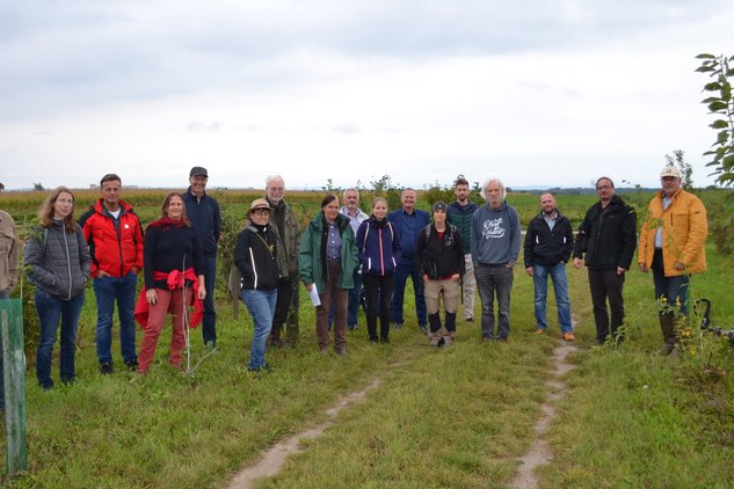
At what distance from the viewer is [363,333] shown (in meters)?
9.43

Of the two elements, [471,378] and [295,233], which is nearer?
[471,378]

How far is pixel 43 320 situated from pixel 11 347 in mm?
1848

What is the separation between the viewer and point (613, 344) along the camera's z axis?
7938 mm

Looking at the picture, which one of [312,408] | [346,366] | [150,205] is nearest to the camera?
[312,408]

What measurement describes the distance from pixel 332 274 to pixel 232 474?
12.2 feet

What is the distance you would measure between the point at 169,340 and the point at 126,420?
3.48m

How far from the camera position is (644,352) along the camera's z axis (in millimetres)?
7498

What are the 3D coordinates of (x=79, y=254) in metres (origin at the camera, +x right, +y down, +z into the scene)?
(-3.10, 0.11, 6.49)

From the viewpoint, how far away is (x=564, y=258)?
8979 mm

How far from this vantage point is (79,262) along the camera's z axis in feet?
21.3

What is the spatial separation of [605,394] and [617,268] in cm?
249

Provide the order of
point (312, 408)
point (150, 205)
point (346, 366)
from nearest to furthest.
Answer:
point (312, 408) → point (346, 366) → point (150, 205)

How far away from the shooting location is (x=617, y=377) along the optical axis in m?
6.62

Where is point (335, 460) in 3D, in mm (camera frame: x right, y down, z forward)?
(-243, 1672, 4681)

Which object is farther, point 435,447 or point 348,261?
point 348,261

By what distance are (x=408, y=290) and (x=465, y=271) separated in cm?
471

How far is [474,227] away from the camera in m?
8.77

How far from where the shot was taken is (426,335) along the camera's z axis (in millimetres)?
9352

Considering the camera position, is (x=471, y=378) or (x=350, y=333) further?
(x=350, y=333)

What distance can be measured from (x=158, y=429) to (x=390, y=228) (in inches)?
177

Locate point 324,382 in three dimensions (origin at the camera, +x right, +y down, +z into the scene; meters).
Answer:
(-0.48, 1.56, 6.82)

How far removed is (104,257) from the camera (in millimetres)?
6873
